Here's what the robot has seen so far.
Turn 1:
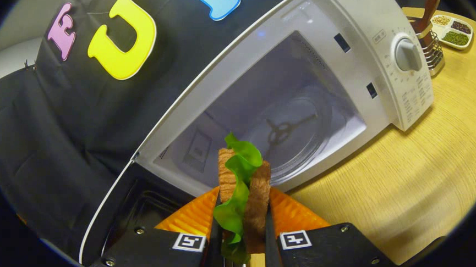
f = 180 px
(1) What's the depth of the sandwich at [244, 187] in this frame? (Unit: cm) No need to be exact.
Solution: Approx. 11 centimetres.
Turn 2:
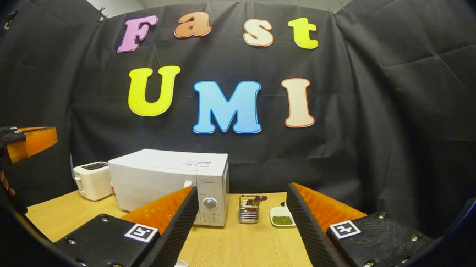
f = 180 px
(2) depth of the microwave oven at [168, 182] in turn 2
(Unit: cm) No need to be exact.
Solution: Approx. 51 centimetres.
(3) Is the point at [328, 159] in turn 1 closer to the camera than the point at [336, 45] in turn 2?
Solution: Yes.
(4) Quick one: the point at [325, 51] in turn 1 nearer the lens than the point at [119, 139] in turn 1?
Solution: Yes.
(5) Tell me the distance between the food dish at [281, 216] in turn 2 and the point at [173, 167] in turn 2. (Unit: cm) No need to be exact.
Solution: Approx. 44 centimetres.
